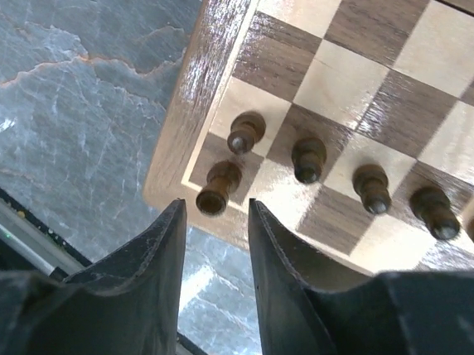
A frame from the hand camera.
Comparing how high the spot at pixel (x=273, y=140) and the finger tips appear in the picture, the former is higher.
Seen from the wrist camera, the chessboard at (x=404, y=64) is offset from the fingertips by 8 cm right.
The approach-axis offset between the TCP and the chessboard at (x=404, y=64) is 4 cm.
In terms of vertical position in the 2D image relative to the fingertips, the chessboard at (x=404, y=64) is further up.
